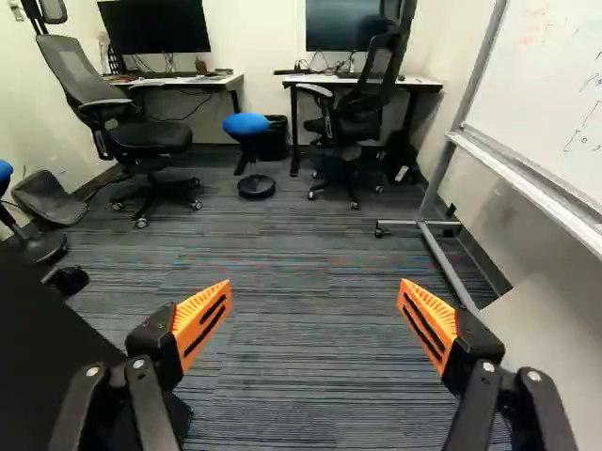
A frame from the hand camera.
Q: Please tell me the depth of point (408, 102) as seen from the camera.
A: 2.13 metres
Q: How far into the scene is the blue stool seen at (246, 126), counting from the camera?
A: 1.49 metres
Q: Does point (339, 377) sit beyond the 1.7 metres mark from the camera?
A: no
